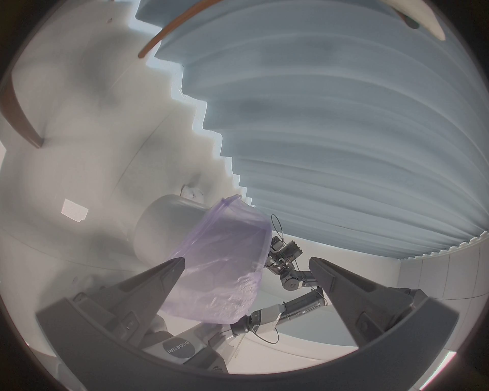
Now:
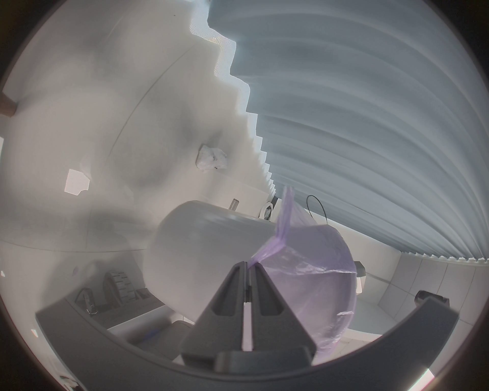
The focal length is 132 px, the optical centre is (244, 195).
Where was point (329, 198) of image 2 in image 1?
[311, 222]
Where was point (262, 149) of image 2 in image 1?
[241, 185]
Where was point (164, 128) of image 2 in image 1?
[153, 174]
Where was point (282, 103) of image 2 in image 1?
[246, 146]
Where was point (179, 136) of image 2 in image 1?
[165, 179]
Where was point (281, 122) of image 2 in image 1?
[250, 161]
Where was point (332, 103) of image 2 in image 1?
[285, 141]
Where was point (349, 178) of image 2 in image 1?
[320, 201]
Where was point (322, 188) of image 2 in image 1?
[301, 214]
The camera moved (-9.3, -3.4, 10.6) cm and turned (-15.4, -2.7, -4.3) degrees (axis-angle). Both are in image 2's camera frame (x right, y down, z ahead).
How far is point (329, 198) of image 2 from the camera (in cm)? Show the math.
In image 1: (311, 222)
Lens distortion: too large to triangulate
Estimated depth ~ 117.6 cm
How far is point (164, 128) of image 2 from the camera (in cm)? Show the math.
In image 1: (153, 174)
Lens distortion: too large to triangulate
Estimated depth ~ 35.7 cm
